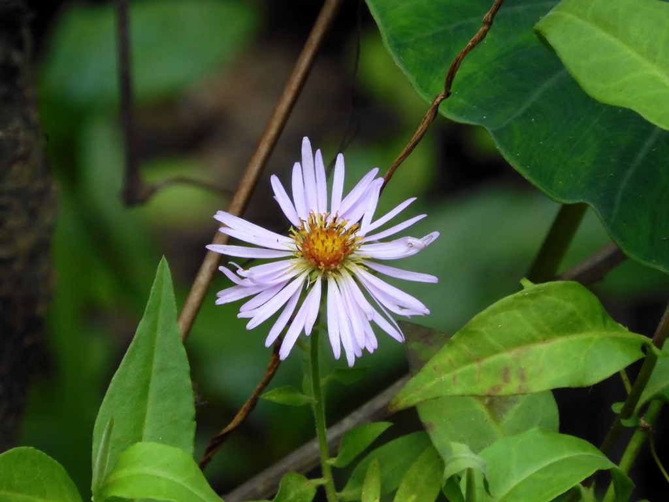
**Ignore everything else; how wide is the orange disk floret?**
0.4 inches

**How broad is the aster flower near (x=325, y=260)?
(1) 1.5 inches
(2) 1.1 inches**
1

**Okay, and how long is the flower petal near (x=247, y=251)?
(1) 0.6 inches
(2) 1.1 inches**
1

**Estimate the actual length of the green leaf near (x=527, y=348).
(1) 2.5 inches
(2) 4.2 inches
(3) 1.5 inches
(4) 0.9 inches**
3

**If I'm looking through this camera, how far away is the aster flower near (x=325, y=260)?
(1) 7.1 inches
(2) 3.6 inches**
1

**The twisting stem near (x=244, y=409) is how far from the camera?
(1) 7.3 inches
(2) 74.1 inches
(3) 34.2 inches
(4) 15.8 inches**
1

